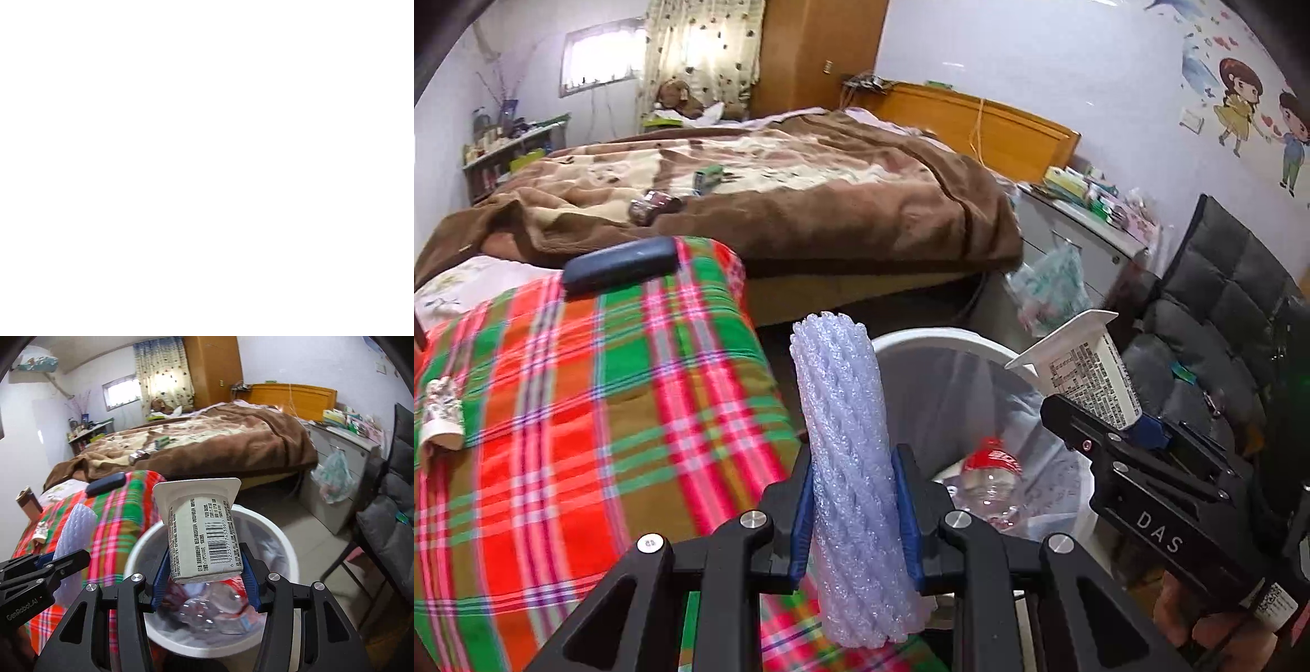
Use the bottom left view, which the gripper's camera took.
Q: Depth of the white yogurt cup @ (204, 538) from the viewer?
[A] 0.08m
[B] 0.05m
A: A
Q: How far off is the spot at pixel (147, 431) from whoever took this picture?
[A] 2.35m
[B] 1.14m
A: B
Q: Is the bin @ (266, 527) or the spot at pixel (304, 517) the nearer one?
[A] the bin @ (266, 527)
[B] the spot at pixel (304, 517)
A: A
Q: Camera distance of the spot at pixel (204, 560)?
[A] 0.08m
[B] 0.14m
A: A
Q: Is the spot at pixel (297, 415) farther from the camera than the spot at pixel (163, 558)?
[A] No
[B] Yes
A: B
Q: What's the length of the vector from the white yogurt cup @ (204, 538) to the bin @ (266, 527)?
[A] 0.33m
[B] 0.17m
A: B
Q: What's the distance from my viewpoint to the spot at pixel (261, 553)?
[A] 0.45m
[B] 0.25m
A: B
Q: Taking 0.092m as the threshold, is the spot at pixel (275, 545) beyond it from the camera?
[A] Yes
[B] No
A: A
